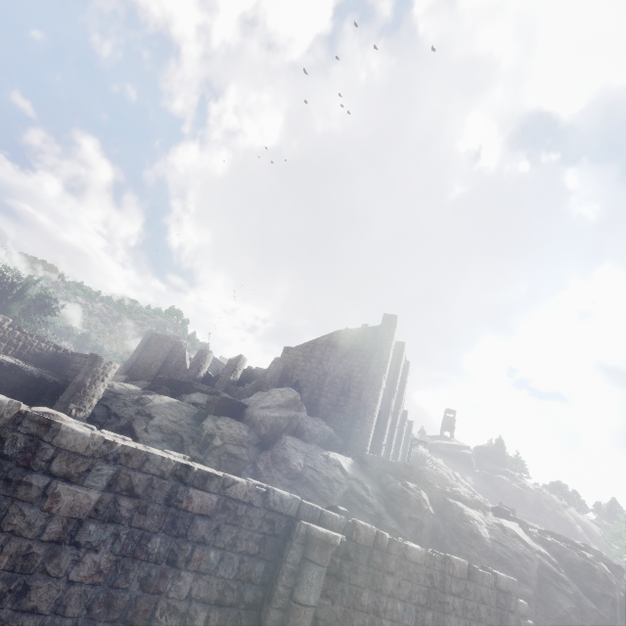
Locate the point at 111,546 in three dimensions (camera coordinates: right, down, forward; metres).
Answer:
(-3.36, 3.90, 5.23)

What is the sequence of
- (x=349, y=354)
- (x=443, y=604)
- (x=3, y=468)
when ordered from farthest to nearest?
1. (x=349, y=354)
2. (x=443, y=604)
3. (x=3, y=468)

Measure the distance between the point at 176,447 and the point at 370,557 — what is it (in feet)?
50.5

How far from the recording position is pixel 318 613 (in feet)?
20.6

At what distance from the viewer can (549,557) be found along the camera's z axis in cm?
1717

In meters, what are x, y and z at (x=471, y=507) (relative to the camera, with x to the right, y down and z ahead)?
(9.86, 12.05, 19.42)

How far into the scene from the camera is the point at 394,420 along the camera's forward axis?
32.6 m

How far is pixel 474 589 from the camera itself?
883 centimetres

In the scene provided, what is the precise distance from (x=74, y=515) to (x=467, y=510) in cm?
1995

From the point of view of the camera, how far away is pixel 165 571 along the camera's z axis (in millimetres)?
5512

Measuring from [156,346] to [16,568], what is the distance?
120 ft

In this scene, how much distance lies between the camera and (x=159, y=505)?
5699 millimetres

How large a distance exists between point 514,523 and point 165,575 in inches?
906

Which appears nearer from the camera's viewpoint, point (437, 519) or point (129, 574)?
point (129, 574)

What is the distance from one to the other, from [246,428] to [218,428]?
1.88m

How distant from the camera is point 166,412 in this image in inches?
857

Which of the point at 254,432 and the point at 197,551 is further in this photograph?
the point at 254,432

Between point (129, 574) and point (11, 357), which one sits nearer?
point (129, 574)

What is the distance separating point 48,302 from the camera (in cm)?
3769

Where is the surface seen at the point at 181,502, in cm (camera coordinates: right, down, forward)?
(-247, 355, 588)

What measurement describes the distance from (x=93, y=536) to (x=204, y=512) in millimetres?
1763

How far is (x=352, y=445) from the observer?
77.8 feet

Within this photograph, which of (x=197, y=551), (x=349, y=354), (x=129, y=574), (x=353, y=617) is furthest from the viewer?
(x=349, y=354)
